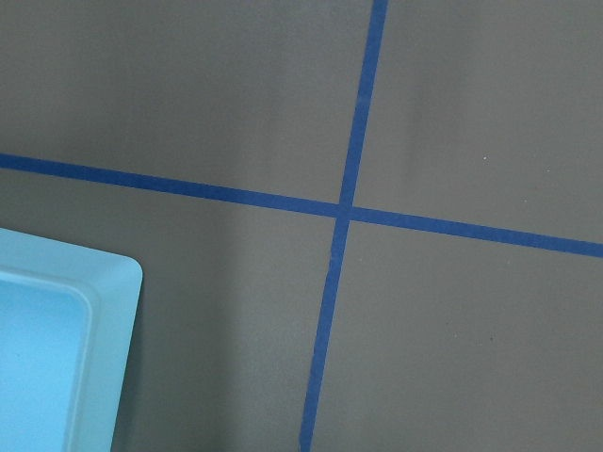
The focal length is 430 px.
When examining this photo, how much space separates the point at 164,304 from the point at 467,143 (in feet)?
0.821

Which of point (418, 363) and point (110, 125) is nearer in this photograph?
point (110, 125)

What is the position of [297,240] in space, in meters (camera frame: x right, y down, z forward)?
(-0.003, 0.012, 0.318)

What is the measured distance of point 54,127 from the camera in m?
0.305

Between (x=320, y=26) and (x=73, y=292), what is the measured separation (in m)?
0.227

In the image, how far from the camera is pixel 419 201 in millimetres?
315

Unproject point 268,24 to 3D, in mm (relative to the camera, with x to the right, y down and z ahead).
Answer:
(-22, -138, 298)

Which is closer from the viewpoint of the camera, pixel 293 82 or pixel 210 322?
pixel 293 82

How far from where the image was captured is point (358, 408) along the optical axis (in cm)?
33.6

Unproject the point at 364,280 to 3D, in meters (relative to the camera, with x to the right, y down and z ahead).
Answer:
(0.046, 0.041, 0.323)

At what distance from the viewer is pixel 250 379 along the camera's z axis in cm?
33.2

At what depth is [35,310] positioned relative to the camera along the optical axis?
31.9 cm

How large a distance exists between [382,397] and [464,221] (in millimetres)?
149

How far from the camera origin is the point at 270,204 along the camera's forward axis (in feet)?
1.030

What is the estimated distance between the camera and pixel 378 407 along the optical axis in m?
0.336

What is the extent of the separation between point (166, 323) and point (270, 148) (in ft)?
0.498

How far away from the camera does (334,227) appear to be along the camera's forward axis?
317 millimetres

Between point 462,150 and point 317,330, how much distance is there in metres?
0.170

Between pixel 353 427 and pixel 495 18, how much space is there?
1.041ft

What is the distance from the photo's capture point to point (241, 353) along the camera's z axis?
32.9cm
